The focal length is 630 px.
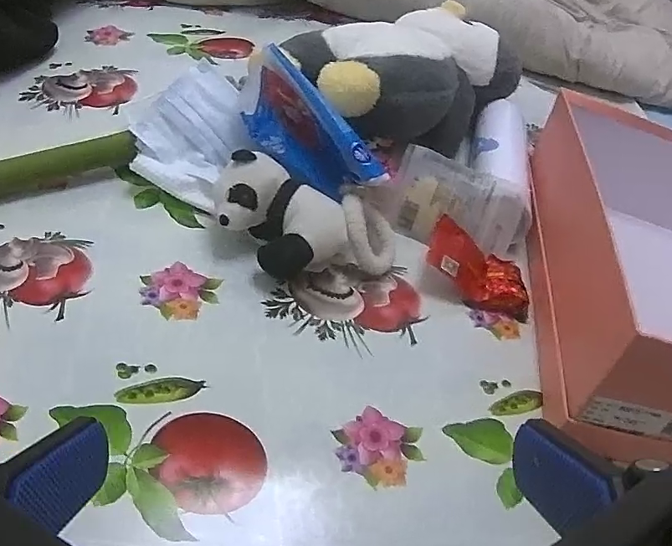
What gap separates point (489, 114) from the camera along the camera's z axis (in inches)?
26.01

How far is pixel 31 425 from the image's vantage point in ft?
1.128

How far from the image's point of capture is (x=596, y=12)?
1.030 meters

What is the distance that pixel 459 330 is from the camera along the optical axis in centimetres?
48.7

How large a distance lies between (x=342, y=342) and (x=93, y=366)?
17.6 centimetres

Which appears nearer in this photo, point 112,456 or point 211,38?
point 112,456

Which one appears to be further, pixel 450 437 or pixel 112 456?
pixel 450 437

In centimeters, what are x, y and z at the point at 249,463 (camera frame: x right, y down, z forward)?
(-5.2, 11.5, 36.7)

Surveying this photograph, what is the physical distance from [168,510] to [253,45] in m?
0.578

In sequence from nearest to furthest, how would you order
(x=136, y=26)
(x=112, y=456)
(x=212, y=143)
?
(x=112, y=456) < (x=212, y=143) < (x=136, y=26)

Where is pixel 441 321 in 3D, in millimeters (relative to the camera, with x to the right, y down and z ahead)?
(83, 38, 491)

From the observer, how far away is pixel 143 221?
0.497 metres

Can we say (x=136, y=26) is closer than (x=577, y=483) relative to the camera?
No

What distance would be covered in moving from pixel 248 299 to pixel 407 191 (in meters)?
0.183

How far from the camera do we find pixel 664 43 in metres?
0.957

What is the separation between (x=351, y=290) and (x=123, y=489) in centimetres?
23.6

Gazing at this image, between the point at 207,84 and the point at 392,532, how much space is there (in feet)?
1.302

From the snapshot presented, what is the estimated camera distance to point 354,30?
60.3 cm

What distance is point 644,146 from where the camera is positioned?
0.612 metres

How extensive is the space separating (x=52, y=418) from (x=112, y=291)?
0.115m

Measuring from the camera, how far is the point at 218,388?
40.1 centimetres

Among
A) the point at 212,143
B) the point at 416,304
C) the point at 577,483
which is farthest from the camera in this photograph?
the point at 212,143

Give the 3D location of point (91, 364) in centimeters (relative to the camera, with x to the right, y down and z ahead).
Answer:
(-16.0, 6.0, 38.8)
